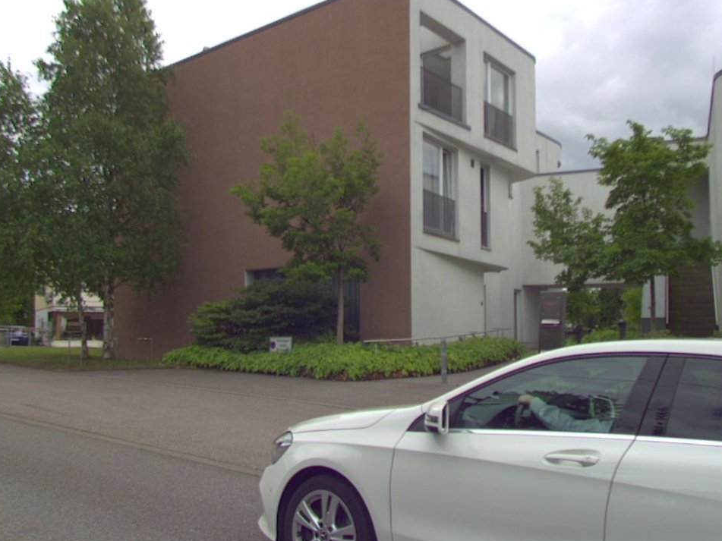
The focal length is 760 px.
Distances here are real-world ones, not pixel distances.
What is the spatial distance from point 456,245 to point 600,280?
5212mm

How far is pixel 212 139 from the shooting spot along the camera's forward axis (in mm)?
24650

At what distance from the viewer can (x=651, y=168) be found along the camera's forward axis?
16058 mm

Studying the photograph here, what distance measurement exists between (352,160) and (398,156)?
7.21 feet

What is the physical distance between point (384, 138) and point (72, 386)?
9.64 metres

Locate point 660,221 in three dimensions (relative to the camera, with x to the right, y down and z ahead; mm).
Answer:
(6753, -1059, 17259)

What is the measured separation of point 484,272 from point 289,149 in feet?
29.8

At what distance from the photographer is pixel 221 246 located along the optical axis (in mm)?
24001

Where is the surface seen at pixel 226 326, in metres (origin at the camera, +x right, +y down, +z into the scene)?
(-3.74, 1.52, 20.95)

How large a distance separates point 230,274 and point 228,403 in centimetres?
1032

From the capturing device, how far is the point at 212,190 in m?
24.5

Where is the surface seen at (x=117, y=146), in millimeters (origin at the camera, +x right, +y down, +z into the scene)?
(-6611, -3268, 20466)

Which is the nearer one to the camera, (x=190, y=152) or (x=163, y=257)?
(x=163, y=257)

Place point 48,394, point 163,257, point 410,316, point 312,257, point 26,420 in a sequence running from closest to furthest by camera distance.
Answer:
point 26,420
point 48,394
point 312,257
point 410,316
point 163,257

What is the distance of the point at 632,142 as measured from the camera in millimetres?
17301

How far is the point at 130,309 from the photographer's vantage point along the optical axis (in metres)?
27.3

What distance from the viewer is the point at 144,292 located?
2219cm

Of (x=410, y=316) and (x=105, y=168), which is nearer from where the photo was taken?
(x=410, y=316)

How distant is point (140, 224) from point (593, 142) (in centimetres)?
1352

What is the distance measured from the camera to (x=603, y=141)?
16.3 metres

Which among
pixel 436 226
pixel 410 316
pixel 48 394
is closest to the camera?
pixel 48 394

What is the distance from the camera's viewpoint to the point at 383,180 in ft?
64.7
